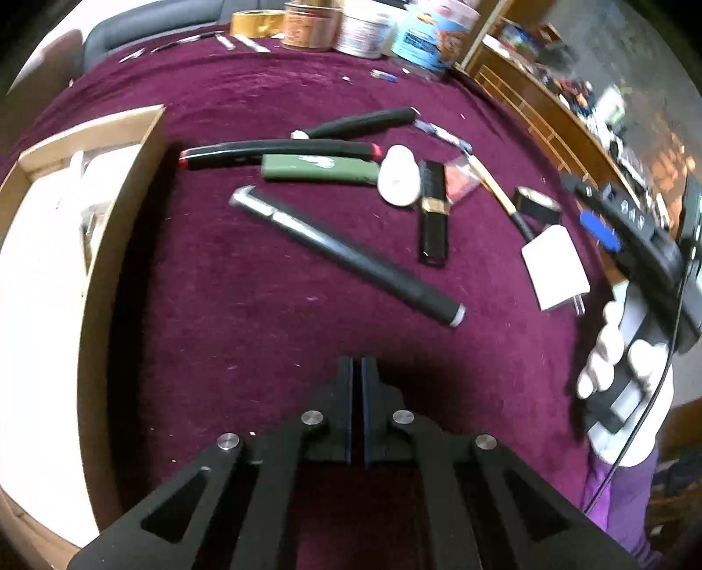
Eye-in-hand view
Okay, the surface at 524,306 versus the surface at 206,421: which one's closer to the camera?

The surface at 206,421

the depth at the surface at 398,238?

Around 6.7 inches

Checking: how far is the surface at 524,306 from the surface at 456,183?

Around 4.6 inches

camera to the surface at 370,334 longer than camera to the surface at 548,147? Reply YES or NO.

NO

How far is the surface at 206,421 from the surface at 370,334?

Around 3.7 inches

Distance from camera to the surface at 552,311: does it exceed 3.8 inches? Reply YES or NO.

YES

